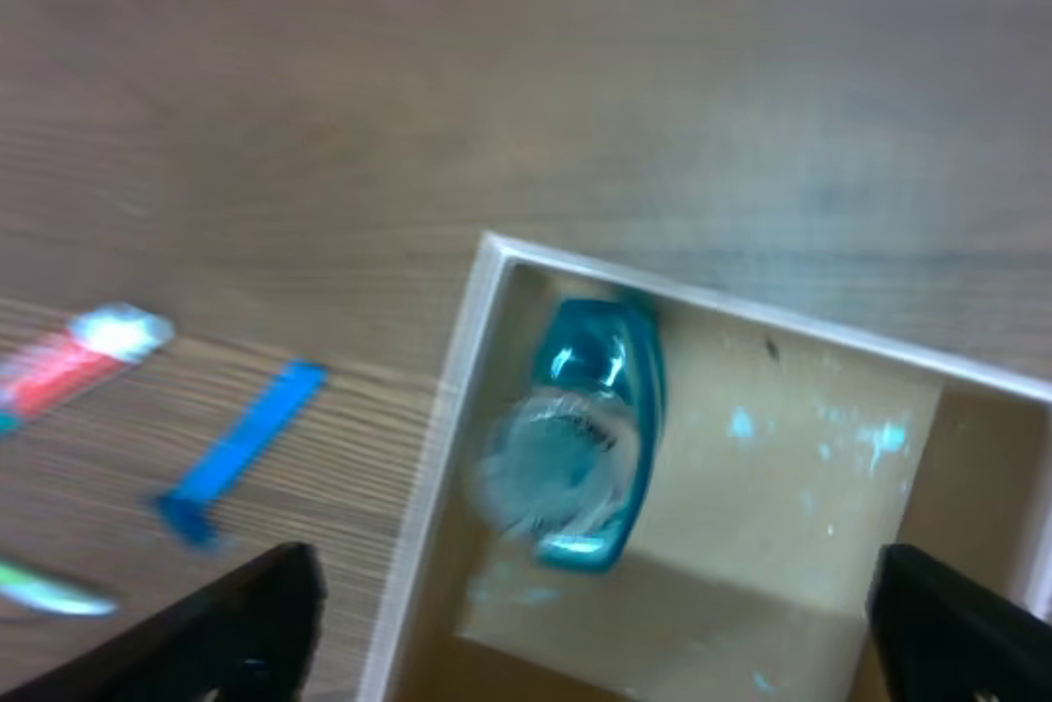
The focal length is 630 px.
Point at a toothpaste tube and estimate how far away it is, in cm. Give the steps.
Pixel: (110, 338)
Opposite edges: (42, 337), (73, 394)
Apparent span = √((73 − 42)² + (394 − 337)²) = 65 px
Actual span ≈ 3.3 cm
Distance from the camera = focal length × actual span / apparent span = 630 × 3.3 / 65 = 32.0 cm
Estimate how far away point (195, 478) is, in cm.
31.6
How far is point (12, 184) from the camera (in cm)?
32.4
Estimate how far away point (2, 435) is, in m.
0.328
